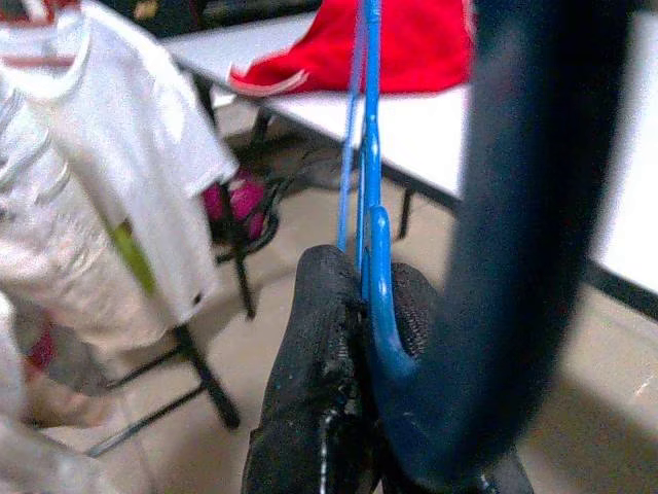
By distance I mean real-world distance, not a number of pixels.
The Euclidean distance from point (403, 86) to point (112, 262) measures 0.470 m.
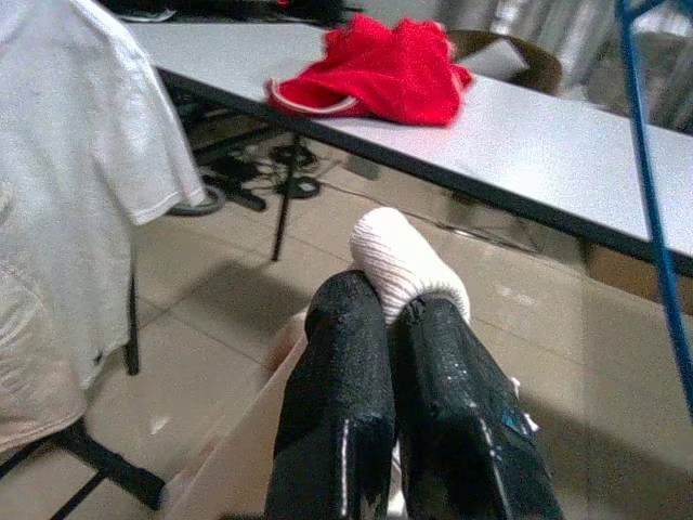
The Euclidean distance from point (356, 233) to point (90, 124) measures 0.513 m.
